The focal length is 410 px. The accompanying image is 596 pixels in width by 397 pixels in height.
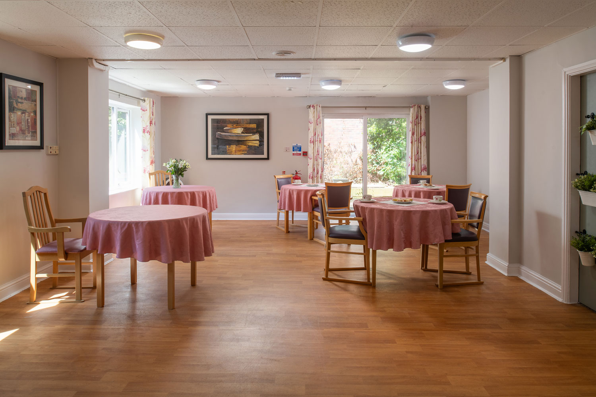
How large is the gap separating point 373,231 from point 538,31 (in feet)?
7.83

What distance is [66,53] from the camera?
4.60 meters

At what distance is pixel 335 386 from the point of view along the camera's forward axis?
2424mm

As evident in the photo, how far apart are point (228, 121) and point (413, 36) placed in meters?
5.37

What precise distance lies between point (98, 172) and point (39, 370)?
2995 mm

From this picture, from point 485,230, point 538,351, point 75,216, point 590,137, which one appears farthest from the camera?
point 485,230

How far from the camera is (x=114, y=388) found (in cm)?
240

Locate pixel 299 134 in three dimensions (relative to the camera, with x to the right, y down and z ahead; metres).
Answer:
(0.03, -1.34, 8.72)

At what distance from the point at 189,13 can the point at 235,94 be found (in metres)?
4.85

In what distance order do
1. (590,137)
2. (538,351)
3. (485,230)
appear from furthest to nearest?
(485,230), (590,137), (538,351)

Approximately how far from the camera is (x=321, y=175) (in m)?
8.70

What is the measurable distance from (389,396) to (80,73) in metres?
4.72

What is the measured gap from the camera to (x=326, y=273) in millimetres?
4566

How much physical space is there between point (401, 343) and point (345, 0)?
2540mm

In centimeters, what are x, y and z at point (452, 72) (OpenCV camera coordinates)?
(220, -179, 589)

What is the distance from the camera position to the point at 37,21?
11.4ft

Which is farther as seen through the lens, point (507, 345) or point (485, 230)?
point (485, 230)

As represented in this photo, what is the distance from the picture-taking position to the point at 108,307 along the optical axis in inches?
146

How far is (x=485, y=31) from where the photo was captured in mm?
3826

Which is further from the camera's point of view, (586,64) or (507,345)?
(586,64)

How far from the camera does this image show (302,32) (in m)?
3.83

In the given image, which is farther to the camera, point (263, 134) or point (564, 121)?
point (263, 134)

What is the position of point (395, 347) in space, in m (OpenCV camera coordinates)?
(0.69, 1.05, 2.92)
